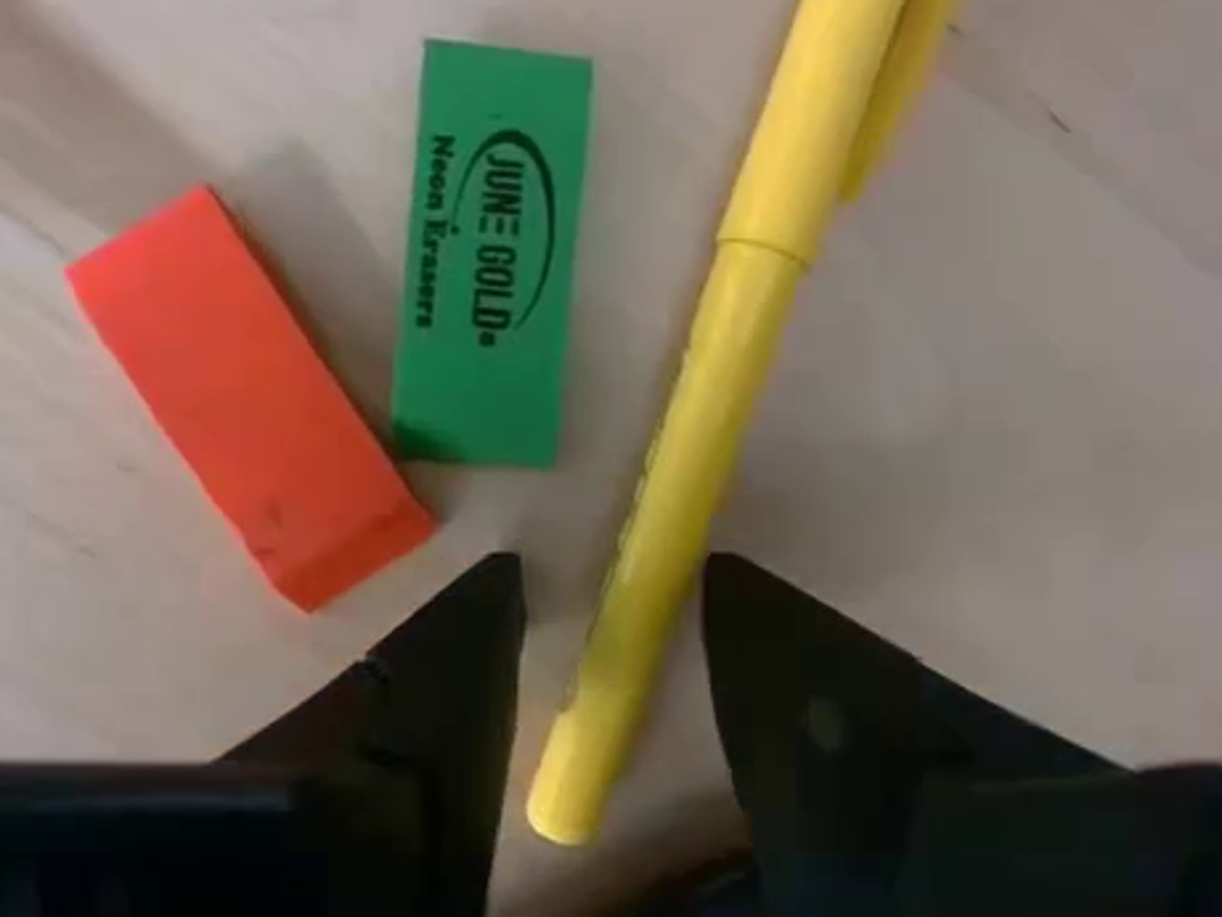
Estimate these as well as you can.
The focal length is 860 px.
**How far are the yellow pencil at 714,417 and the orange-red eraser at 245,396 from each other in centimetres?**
Somewhere around 5.2cm.

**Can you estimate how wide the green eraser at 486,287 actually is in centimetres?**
That'd be about 1.8cm.

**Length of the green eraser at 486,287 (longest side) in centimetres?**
It comes to about 4.6cm.

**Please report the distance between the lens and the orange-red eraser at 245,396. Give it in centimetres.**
9.3cm.

